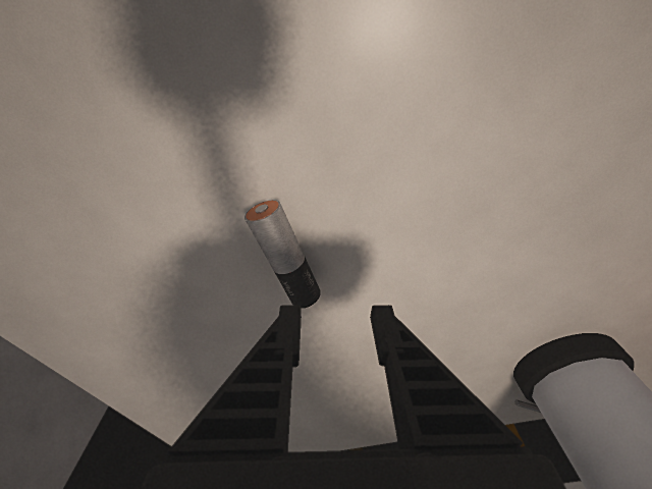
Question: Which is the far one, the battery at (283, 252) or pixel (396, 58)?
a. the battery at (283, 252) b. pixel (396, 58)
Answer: a

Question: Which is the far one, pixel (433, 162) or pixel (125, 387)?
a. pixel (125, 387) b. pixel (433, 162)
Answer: a

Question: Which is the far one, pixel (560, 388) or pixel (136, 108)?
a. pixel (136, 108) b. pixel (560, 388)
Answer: b

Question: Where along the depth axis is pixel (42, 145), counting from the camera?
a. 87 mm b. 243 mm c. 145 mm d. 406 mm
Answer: c

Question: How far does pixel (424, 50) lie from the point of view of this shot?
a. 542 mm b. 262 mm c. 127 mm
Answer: c

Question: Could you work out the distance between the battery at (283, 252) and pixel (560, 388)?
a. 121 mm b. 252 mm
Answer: b

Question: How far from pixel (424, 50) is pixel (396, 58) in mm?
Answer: 12 mm.

